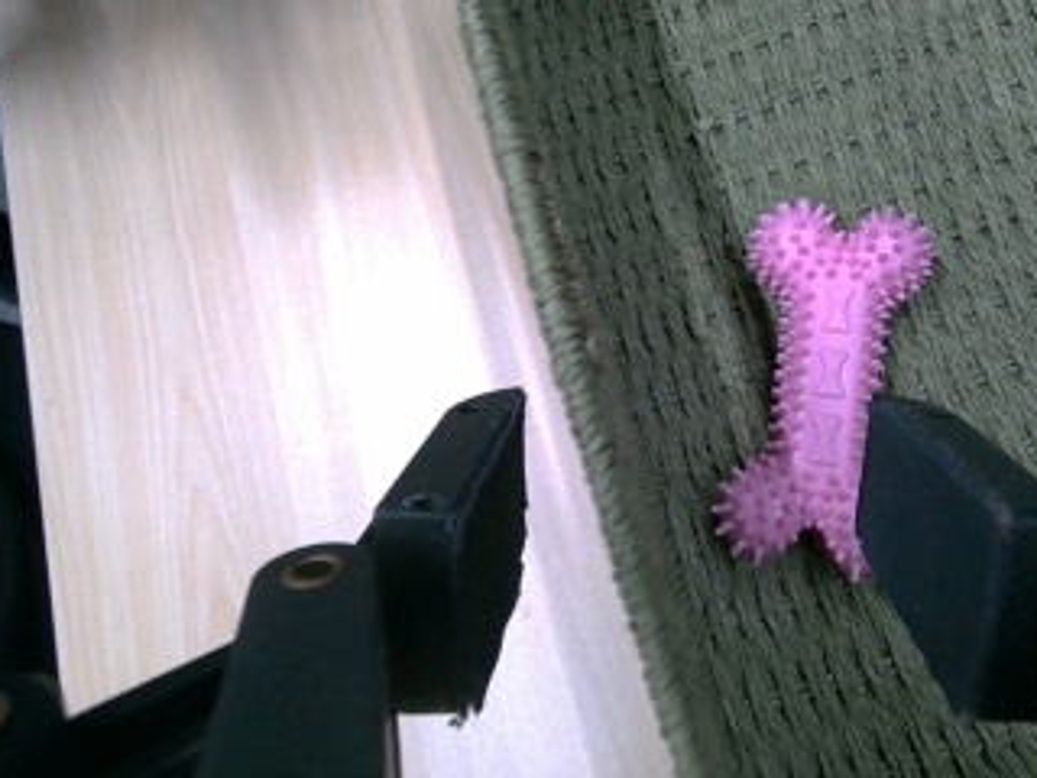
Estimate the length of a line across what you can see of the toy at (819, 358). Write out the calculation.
True size ≈ 10.1 cm
Endpoints: (781, 550), (844, 232)
Apparent size = √((844 - 781)² + (550 - 232)²) = 324 px
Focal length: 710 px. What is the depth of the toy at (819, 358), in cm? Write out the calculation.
Depth = focal length × true size / apparent size = 710 × 10.1 / 324 = 22.1 cm
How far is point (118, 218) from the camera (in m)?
0.313
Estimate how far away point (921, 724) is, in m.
0.214
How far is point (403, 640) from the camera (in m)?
0.072
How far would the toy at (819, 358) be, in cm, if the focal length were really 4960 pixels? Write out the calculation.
Depth = focal length × true size / apparent size = 4960 × 10.1 / 324 = 154.6 cm
